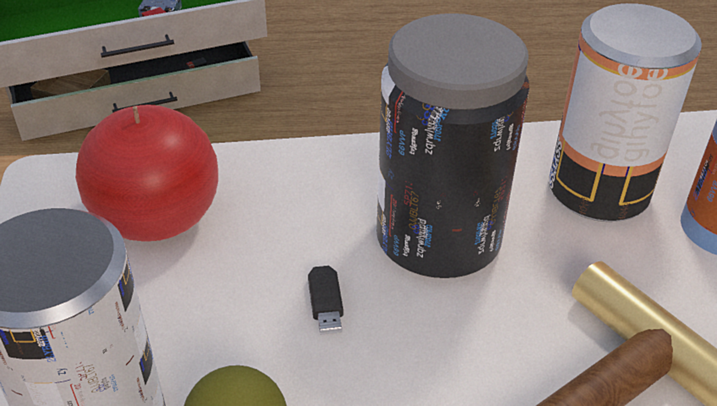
- the jar at column 449, row 142 z distance from camera: 41.8 cm.
- sensor-to-plug at column 325, row 299 distance: 47.0 cm.
- camera-nearest of the spot at pixel column 439, row 395 and the spot at pixel column 298, row 8: The spot at pixel column 439, row 395.
